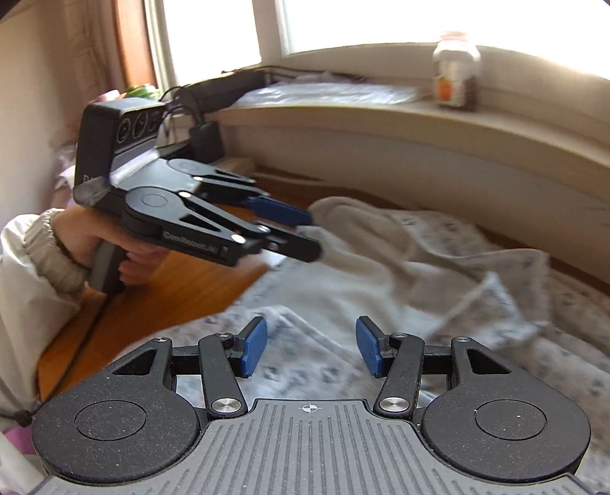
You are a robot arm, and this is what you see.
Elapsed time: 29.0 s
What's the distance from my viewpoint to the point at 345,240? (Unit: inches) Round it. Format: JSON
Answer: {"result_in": 10}
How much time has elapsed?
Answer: The elapsed time is 29.0 s.
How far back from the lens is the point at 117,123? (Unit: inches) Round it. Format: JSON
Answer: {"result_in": 5}
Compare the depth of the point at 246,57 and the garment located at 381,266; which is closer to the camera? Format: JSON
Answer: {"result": "garment located at 381,266"}
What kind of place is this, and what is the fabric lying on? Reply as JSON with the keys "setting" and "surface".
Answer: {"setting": "indoors, beside a window ledge", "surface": "brown wooden surface"}
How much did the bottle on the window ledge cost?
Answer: The photo doesn't show what the bottle cost, so I can't tell.
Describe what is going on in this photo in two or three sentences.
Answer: A person's hand, coming in from the left in a pale sleeve, holds a dark gripper device with blue-tipped jaws over a heap of light, patterned fabric. Another gripper with two blue-tipped fingers fills the bottom of the view. Behind the fabric, a ledge below bright windows holds a small bottle, some clear plastic and cables.
